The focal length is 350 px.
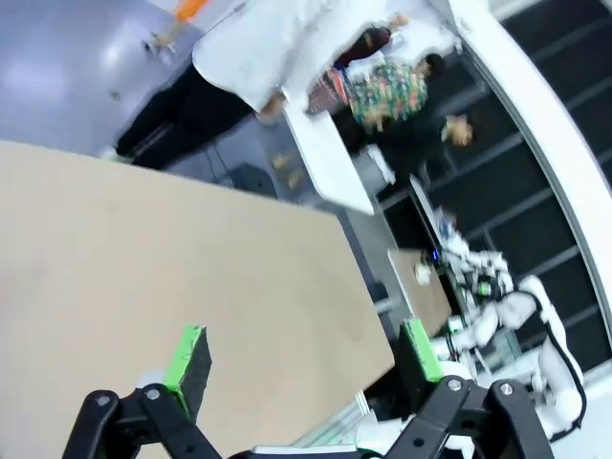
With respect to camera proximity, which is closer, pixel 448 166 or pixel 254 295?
pixel 254 295

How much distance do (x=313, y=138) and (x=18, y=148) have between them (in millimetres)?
1282

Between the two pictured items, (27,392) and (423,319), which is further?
(423,319)

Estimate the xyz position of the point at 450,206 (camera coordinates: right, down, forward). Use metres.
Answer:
(1.797, -0.358, 4.020)

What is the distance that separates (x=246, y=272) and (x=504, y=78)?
4.106 m

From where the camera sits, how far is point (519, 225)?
138.28 inches

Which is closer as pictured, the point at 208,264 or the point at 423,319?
the point at 208,264

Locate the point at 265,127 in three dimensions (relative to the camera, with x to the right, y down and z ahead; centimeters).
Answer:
(-39.0, -105.1, 327.2)

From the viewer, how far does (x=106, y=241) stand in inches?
19.60

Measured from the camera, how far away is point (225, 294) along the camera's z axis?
670 millimetres

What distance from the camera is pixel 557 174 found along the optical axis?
3.108 metres

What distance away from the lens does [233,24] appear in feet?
3.211

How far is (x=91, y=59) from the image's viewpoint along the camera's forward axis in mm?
1716

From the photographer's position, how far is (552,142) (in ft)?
10.260

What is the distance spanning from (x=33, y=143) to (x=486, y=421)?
71.13 inches

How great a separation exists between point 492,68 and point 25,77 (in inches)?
176.43

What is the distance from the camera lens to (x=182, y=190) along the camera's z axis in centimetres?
69.8

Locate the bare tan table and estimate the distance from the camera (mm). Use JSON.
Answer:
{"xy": [144, 249], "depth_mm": 558}
